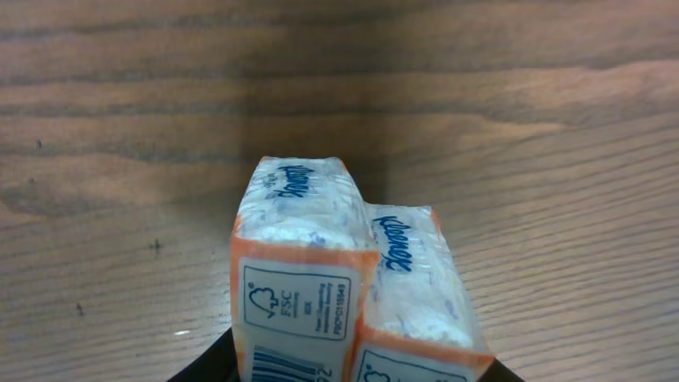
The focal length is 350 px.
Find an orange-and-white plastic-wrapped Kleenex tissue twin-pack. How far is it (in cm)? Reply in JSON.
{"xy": [305, 255], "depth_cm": 5.8}
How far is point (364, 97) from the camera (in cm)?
12.5
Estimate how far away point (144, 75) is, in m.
0.119
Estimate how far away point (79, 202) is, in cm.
12.2
